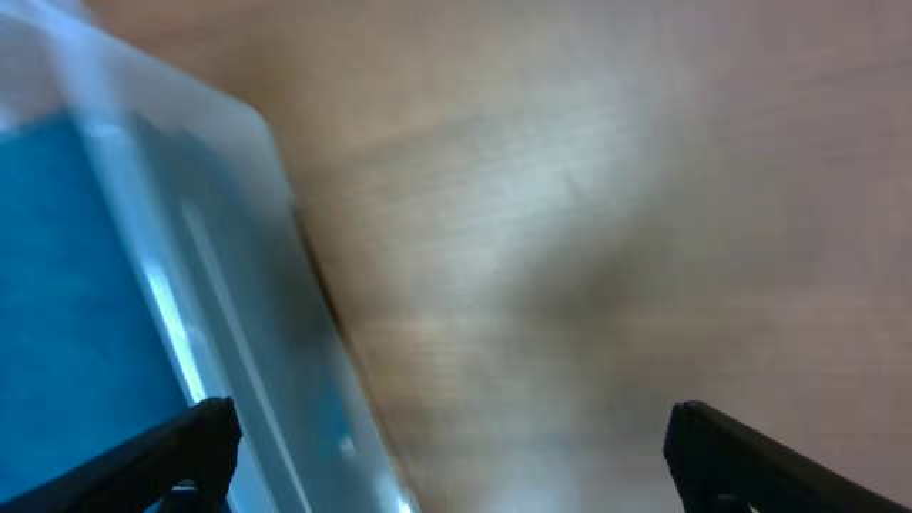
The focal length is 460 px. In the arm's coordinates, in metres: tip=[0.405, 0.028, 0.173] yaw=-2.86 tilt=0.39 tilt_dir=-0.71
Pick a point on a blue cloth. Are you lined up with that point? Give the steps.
Blue cloth: at (90, 389)
Going straight down, the gripper lands at: (522, 284)
Offset right in the picture ≈ -0.165 m
Offset up in the picture ≈ -0.030 m
Picture right, in the arm's axes = (cos(yaw), sin(yaw)) = (cos(-2.86), sin(-2.86)) = (-0.961, -0.278)
Picture up, in the arm's axes = (-sin(yaw), cos(yaw)) = (0.278, -0.961)
Move = offset right × picture right + offset up × picture up = -0.165 × (-0.961, -0.278) + (-0.030) × (0.278, -0.961) = (0.150, 0.075) m
Goal = tip + move = (0.405, 0.028) + (0.150, 0.075) = (0.555, 0.103) m
Distance to move = √(0.150² + 0.075²) = 0.168 m
Lined up (within 0.02 m)? 0.168 ≥ 0.02, so no
